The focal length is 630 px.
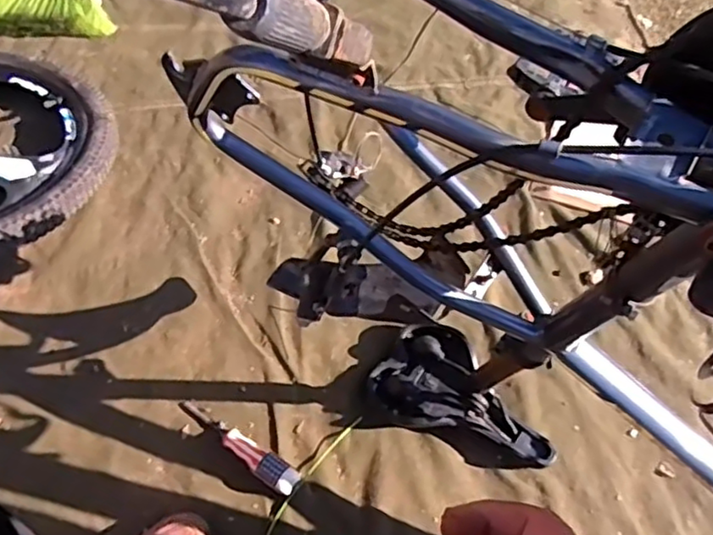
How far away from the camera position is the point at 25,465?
0.813 m

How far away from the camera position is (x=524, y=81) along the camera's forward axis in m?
0.498

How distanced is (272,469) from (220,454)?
0.260ft

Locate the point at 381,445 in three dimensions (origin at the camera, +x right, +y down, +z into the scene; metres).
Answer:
(0.032, 0.229, 0.810)

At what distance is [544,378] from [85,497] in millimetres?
611

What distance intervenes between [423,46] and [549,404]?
2.240 ft

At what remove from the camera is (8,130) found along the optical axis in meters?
1.060

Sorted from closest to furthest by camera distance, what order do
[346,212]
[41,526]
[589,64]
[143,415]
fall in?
[589,64], [346,212], [41,526], [143,415]

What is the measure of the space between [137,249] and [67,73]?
333 mm

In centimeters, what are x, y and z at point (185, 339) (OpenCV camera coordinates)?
(-24.0, 10.1, 88.8)

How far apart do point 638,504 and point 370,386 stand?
363mm

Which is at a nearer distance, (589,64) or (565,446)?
(589,64)

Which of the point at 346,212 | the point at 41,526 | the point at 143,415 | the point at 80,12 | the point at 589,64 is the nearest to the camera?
the point at 589,64

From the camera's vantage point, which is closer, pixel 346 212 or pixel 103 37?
pixel 346 212

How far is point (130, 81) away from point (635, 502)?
1.015 metres

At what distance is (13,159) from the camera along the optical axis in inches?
37.14

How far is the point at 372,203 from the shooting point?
0.992m

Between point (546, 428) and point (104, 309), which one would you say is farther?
point (104, 309)

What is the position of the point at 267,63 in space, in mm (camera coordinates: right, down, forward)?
(-54, -125, 386)

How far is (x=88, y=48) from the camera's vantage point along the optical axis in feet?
3.717

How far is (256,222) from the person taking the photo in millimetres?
974

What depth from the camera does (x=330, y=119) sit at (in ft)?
3.463

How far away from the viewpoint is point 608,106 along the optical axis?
1.267ft
